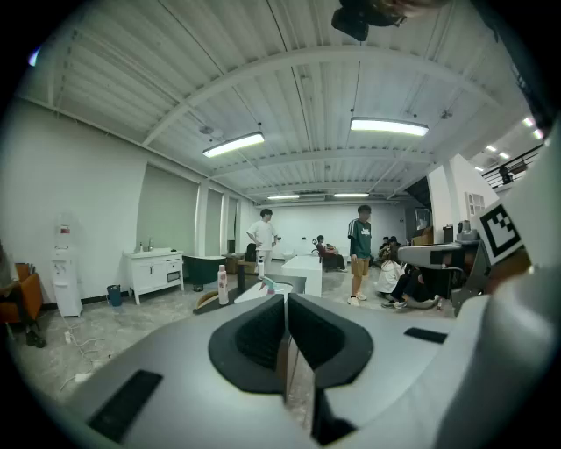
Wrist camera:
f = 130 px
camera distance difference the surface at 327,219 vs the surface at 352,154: 9.6 ft.
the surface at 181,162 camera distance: 7.7 ft.
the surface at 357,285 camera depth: 6.6 ft.
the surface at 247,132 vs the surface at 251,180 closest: The surface at 247,132.
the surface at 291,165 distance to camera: 10.1 ft.
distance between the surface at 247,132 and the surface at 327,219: 13.8 ft.
